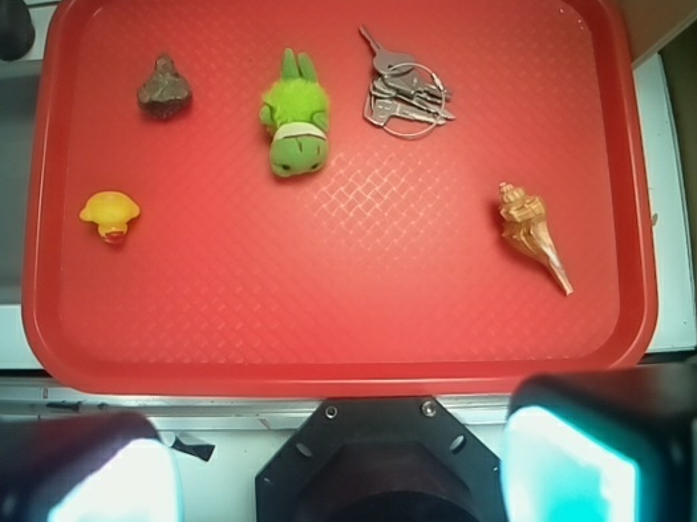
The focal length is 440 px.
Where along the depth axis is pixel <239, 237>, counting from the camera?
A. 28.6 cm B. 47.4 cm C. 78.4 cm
A. 28.6 cm

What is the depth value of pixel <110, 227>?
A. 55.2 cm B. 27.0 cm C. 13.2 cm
B. 27.0 cm

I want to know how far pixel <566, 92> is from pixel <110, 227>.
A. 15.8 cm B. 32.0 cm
B. 32.0 cm

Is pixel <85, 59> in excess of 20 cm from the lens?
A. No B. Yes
B. Yes

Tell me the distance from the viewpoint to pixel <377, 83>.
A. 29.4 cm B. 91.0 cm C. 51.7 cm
A. 29.4 cm

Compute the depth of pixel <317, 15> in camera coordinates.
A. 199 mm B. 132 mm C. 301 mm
C. 301 mm

